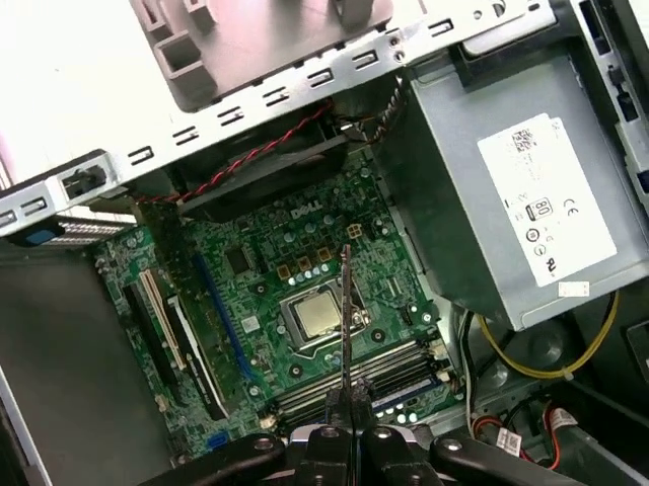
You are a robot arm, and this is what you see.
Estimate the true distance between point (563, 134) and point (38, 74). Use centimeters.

41.2 centimeters

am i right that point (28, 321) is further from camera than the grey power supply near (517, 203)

yep

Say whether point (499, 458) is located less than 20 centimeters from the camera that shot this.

yep

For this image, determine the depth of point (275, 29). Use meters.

0.345 meters

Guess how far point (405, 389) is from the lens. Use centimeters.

32.2 centimeters

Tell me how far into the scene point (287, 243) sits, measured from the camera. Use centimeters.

33.8 centimeters

